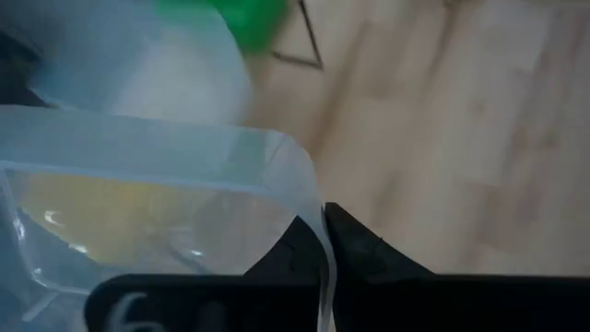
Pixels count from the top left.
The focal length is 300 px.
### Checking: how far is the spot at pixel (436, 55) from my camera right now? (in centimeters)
48.6 cm.

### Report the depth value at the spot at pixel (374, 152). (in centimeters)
45.6 cm.

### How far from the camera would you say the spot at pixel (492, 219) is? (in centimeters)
38.6 cm.

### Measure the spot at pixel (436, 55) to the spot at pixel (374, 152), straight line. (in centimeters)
19.6 cm.

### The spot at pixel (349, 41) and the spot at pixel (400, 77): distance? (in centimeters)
12.0 cm.

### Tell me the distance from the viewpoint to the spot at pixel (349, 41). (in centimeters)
53.7 cm.

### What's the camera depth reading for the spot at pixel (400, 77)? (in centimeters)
48.8 cm.

